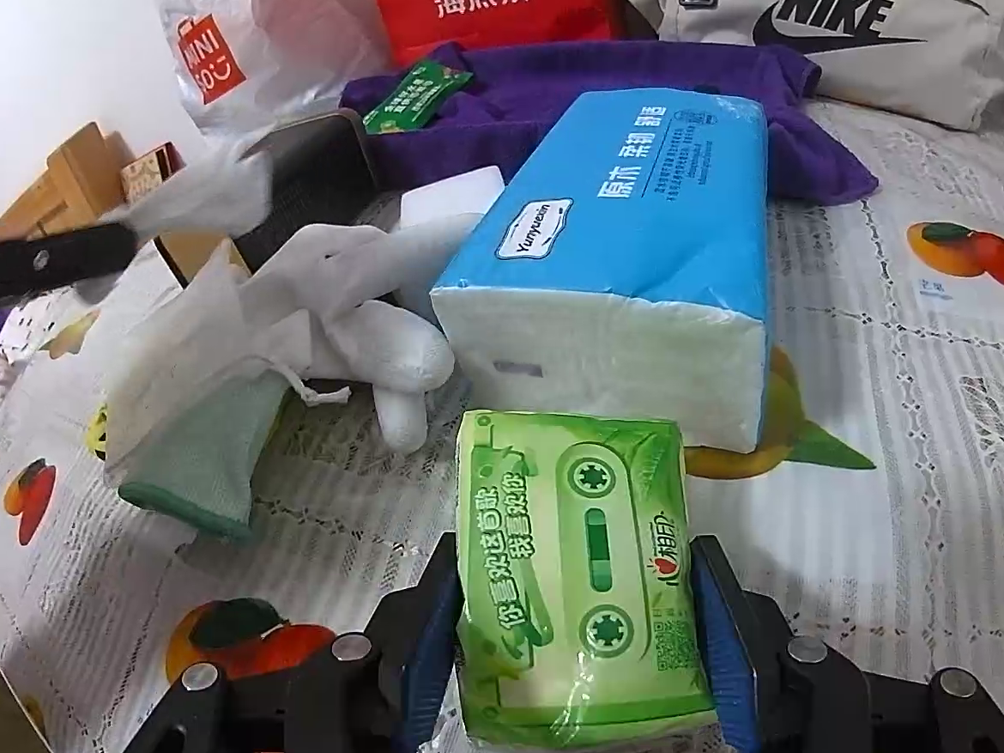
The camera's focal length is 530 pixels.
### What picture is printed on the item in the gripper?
It has a picture of a cassette tape printed on it.

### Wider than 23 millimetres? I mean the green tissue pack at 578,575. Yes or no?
yes

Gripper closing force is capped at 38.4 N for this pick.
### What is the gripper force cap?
38.4 N

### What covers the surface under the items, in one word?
Tablecloth

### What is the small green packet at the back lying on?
The small green packet at the back is lying on the purple cloth.

